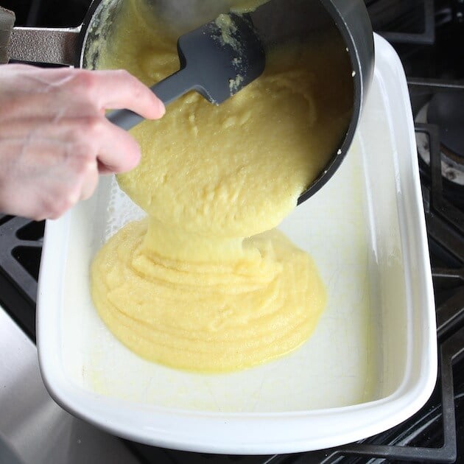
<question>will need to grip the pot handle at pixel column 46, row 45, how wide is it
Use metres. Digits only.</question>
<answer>0.023</answer>
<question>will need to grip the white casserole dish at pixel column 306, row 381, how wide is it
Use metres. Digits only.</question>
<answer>0.245</answer>
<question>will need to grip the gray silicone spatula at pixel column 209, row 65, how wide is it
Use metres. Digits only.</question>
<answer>0.049</answer>
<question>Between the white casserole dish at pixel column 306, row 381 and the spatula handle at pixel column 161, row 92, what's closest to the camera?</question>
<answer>spatula handle</answer>
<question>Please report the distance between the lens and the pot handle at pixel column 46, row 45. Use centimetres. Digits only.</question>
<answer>62.9</answer>
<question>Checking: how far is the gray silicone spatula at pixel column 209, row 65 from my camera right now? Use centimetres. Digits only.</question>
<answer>60.8</answer>
